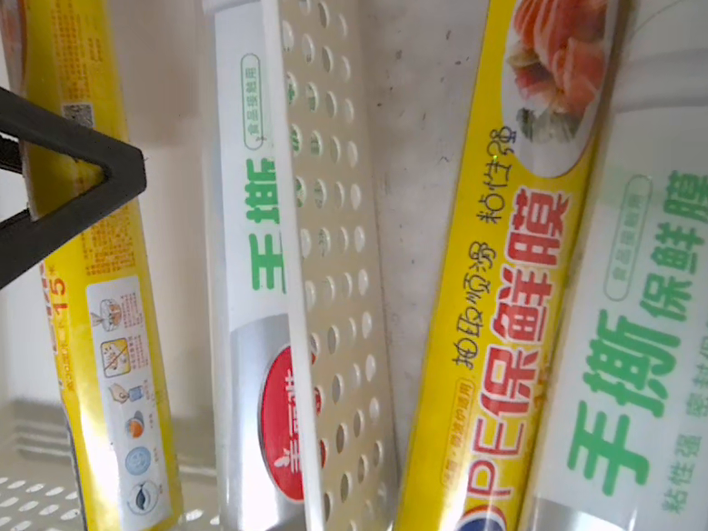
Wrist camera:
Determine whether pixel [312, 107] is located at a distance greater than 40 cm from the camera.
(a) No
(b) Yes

a

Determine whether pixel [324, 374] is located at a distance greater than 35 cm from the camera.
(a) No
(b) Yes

a

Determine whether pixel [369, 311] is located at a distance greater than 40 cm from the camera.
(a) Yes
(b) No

b

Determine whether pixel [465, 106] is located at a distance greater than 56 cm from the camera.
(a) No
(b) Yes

a

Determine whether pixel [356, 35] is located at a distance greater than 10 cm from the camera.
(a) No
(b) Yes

b

